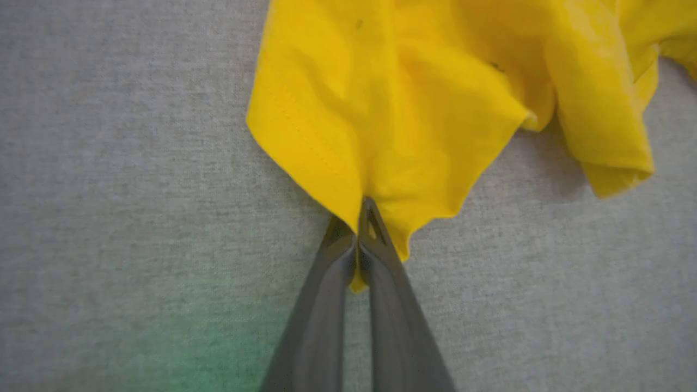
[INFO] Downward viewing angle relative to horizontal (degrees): 77°
